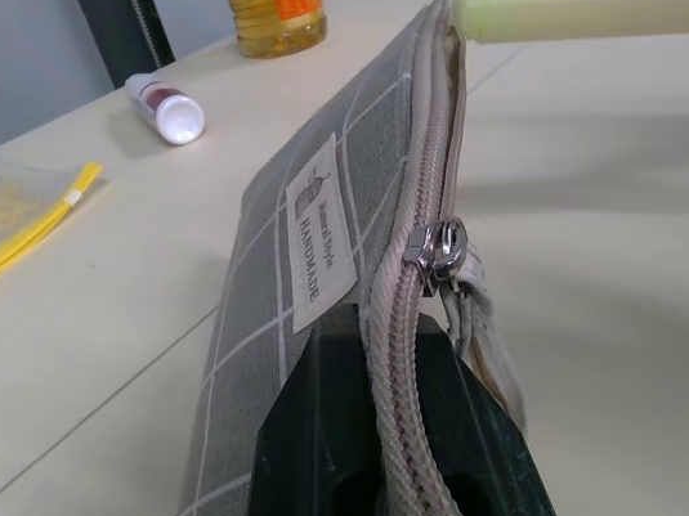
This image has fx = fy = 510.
Need depth of point (101, 188) from the camera.
=> 37.1 cm
distance camera the grey pouch at (296, 237)
=> 14.0 cm
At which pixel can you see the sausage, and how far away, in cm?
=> no sausage visible
